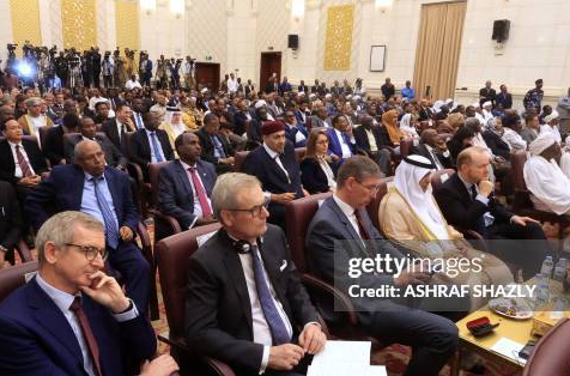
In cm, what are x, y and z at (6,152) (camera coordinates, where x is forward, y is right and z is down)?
(420, -264, -33)

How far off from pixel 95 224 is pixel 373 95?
14.2 m

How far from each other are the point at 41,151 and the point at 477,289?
4367mm

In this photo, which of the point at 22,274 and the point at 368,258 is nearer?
the point at 22,274

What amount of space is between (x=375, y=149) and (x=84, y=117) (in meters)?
3.96

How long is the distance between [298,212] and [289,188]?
144 cm

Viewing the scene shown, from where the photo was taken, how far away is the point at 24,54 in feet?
40.8

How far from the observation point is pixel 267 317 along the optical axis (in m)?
1.87

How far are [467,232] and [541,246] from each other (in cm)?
61

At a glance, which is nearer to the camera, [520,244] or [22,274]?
[22,274]

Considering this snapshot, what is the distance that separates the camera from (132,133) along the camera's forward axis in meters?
5.16

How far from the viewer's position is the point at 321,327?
2.03 metres

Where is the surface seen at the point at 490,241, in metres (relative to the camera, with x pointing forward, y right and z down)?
(3.37, 1.50, 0.39)

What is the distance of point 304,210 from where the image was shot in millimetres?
2633

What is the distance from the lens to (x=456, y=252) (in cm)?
295

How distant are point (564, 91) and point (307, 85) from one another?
8249 millimetres

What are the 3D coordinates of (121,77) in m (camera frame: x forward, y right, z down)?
(14.22, -5.19, -3.51)

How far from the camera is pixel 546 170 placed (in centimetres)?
400

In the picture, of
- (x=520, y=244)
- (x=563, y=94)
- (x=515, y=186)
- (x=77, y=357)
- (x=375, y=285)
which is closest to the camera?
(x=77, y=357)

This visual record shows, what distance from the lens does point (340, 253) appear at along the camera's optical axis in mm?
2357

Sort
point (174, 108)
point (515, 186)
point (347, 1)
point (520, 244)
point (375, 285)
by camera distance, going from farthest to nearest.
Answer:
point (347, 1), point (174, 108), point (515, 186), point (520, 244), point (375, 285)

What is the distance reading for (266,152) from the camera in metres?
4.05
